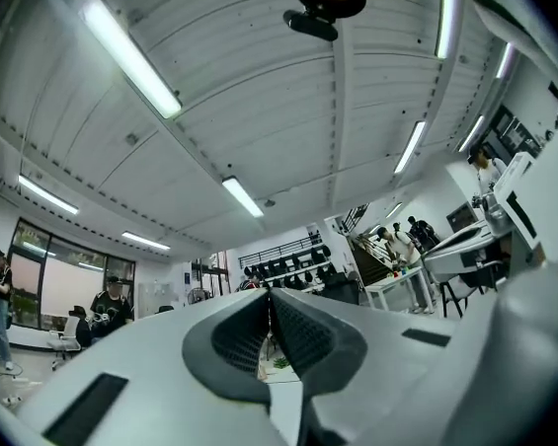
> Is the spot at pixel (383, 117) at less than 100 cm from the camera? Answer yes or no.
no
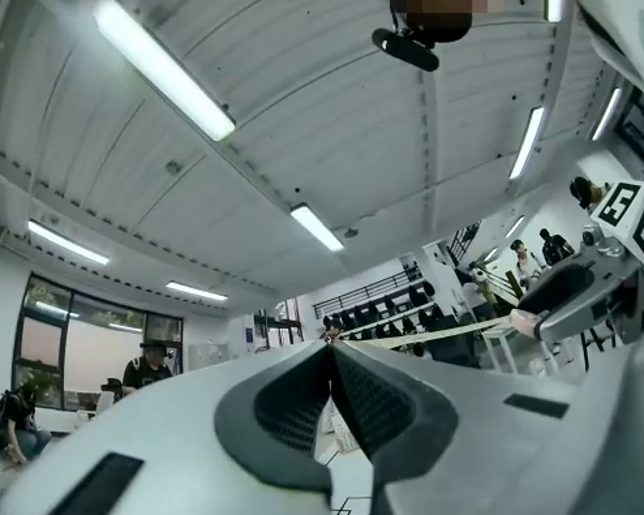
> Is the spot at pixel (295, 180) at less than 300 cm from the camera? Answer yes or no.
yes
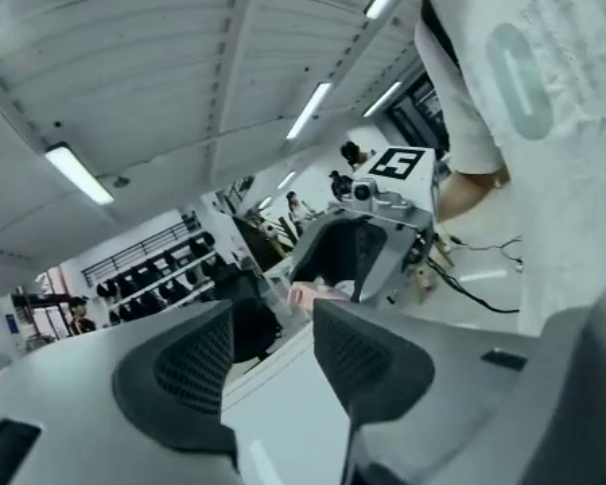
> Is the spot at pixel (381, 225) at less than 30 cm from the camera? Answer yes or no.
yes
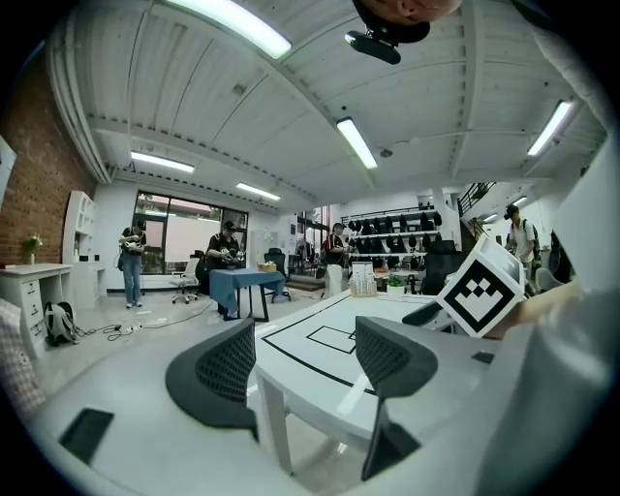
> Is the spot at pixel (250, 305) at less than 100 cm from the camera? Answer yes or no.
no
